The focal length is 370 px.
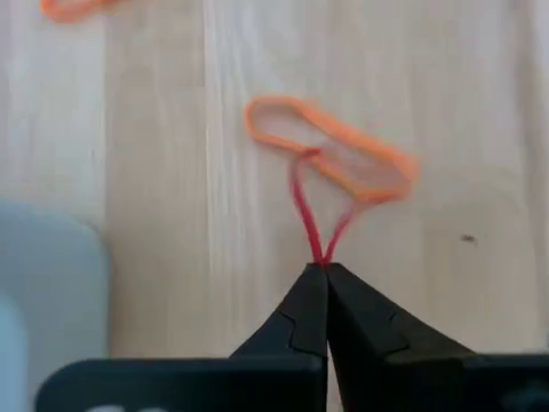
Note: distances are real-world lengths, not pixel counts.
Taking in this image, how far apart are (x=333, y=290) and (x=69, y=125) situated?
151 millimetres

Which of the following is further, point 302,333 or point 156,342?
point 156,342

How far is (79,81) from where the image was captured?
0.175 meters

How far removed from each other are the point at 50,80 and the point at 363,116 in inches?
5.76

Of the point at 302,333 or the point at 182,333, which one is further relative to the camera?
the point at 182,333

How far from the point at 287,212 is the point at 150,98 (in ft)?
0.269

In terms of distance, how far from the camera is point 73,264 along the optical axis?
0.487 feet

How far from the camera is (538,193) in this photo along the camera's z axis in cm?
15.5

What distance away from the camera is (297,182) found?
16.3 centimetres

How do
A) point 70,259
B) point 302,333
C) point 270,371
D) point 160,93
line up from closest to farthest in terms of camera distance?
point 270,371
point 302,333
point 70,259
point 160,93

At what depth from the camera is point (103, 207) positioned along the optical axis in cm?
16.8

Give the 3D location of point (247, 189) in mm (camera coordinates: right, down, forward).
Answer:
(-12, -7, 164)

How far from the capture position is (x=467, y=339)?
151mm

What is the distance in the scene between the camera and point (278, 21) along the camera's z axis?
0.171 m

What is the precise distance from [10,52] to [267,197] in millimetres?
142

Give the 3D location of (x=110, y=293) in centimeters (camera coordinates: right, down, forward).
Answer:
(-7.2, 3.8, 16.4)

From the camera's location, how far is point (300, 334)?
6.4cm
